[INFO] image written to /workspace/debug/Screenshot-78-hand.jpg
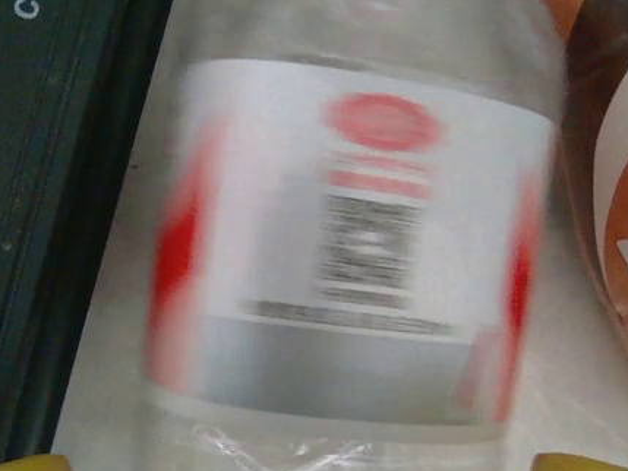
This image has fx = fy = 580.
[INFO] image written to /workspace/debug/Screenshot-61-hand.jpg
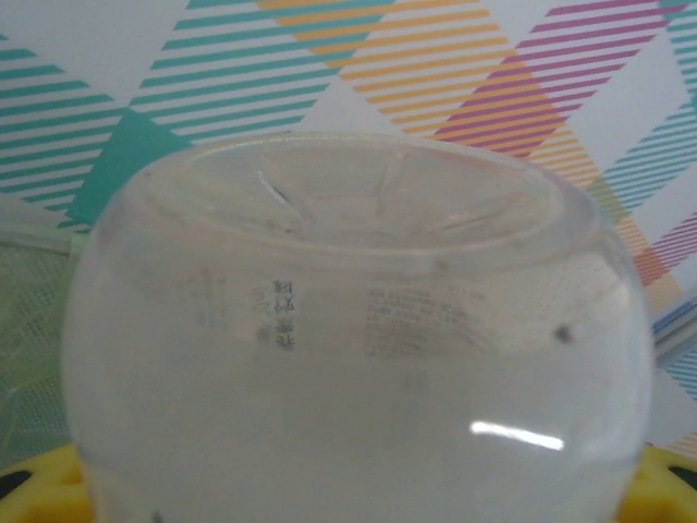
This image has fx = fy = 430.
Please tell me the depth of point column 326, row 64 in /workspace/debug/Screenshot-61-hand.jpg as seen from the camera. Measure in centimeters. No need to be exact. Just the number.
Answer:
26
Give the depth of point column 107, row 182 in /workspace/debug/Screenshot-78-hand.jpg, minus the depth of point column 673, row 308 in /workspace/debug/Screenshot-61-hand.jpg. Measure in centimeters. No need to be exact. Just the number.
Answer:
-52
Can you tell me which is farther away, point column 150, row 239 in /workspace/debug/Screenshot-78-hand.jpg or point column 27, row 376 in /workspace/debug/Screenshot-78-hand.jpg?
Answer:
point column 150, row 239 in /workspace/debug/Screenshot-78-hand.jpg
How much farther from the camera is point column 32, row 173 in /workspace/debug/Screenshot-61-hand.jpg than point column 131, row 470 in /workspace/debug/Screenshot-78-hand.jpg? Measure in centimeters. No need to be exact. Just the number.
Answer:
12
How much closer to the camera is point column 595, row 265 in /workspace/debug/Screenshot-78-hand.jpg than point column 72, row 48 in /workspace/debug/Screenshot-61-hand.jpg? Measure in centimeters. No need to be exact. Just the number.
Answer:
9
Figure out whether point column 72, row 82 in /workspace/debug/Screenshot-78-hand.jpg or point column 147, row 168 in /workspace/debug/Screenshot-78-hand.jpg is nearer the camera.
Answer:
point column 72, row 82 in /workspace/debug/Screenshot-78-hand.jpg
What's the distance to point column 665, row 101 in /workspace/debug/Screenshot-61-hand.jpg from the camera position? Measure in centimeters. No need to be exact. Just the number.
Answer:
36
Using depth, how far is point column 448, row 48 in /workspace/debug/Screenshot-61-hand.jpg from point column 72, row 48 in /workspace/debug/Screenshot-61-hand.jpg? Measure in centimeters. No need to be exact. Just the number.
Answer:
21
